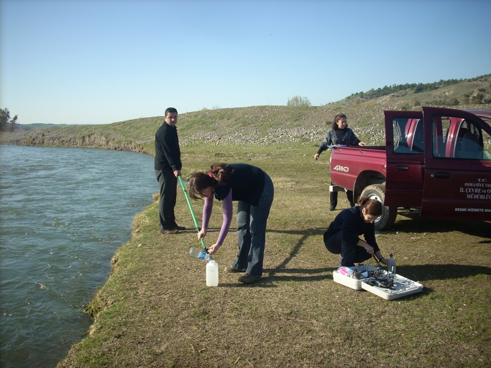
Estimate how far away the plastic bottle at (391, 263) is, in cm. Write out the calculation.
Edges: (392, 253), (392, 273)
True span ≈ 24.0 cm
Span in pixels = 273 - 253 = 20 px
Focal length ≈ 420 px
Distance from the camera = focal length * true span / span in pixels = 420 * 24.0 / 20 = 504.0 cm
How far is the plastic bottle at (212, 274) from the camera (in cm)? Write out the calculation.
Edges: (212, 259), (212, 286)
True span ≈ 31.5 cm
Span in pixels = 286 - 259 = 27 px
Distance from the camera = focal length * true span / span in pixels = 420 * 31.5 / 27 = 490.0 cm
